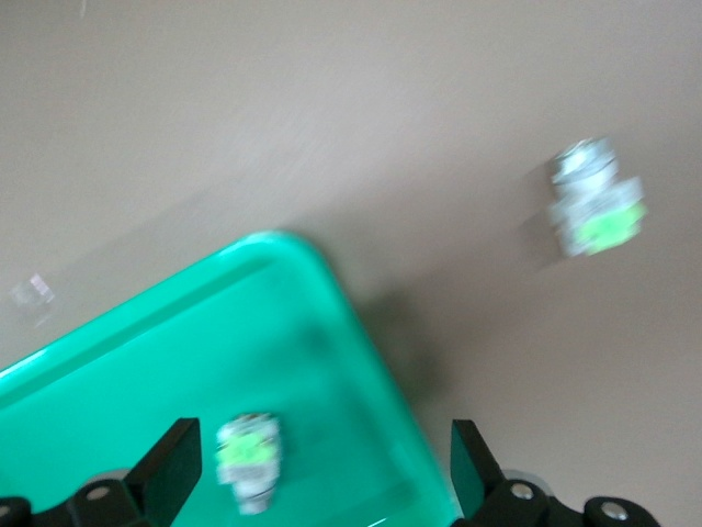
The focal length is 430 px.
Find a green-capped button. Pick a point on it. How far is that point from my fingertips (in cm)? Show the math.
Where the fingertips would meet: pixel (327, 429), depth ~ 16.4 cm
Green-capped button: pixel (250, 459), depth ~ 28.6 cm
Ahead = object depth - fingertip depth = 28.6 - 16.4 = 12.2 cm
Right of the fingertips ~ -6.0 cm
Down from the fingertips ~ 6.7 cm
Distance = sqrt(ahead**2 + right**2 + down**2) = sqrt(12.2**2 + (-6.0)**2 + 6.7**2) = 15.2 cm
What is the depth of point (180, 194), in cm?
27.6
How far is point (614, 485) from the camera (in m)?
0.33
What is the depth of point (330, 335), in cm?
29.5
